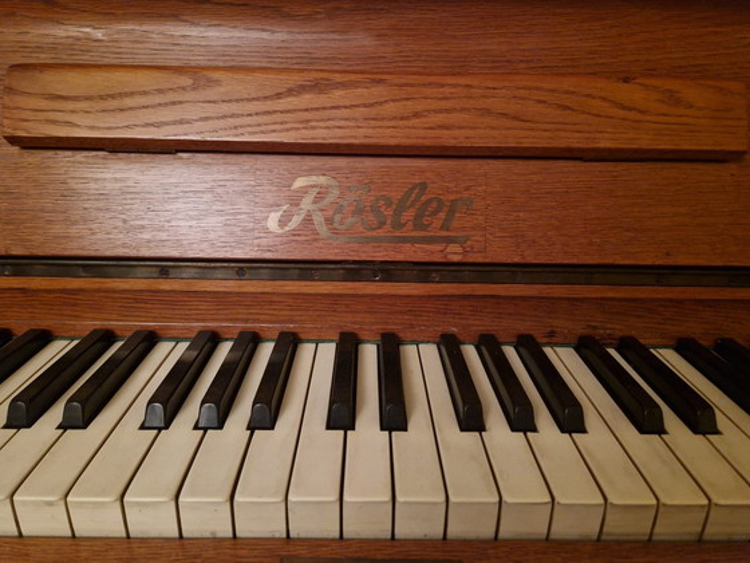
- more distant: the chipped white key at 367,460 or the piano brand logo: The piano brand logo.
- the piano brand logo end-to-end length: 0.14 m.
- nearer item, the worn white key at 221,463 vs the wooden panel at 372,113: The worn white key.
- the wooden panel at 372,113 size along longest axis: 0.48 m.
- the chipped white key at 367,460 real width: 0.02 m.
